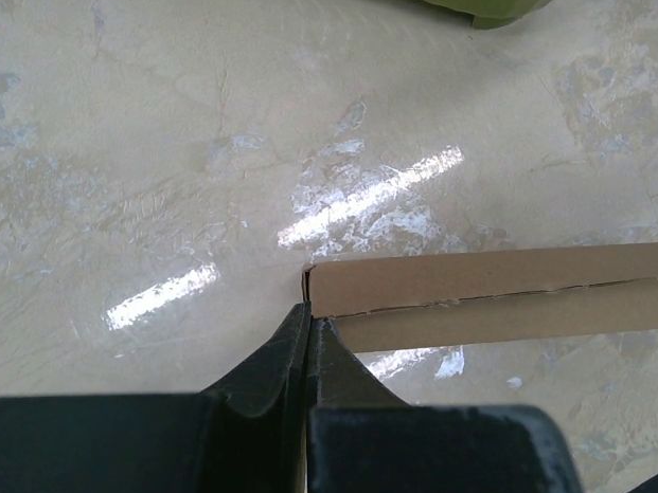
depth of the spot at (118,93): 28 cm
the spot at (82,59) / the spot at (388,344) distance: 29 cm
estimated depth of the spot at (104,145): 28 cm
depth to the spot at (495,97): 30 cm
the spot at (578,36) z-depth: 31 cm
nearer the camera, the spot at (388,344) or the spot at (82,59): the spot at (388,344)
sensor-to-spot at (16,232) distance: 27 cm
